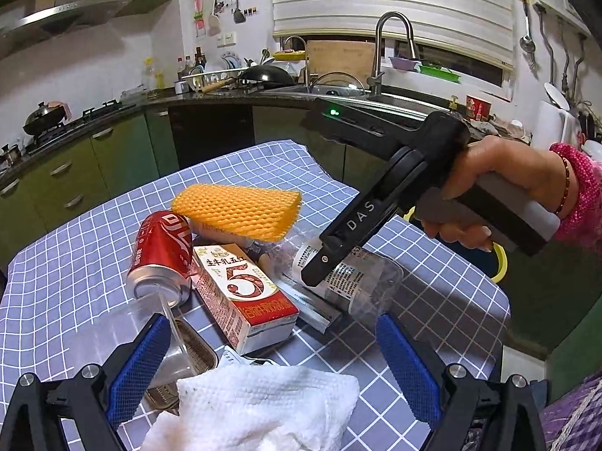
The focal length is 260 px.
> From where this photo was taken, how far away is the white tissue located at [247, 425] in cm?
13.1 cm
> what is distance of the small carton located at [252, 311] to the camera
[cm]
19.5 cm
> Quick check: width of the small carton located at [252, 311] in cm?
6.2 cm
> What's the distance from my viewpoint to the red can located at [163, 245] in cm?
24.7 cm
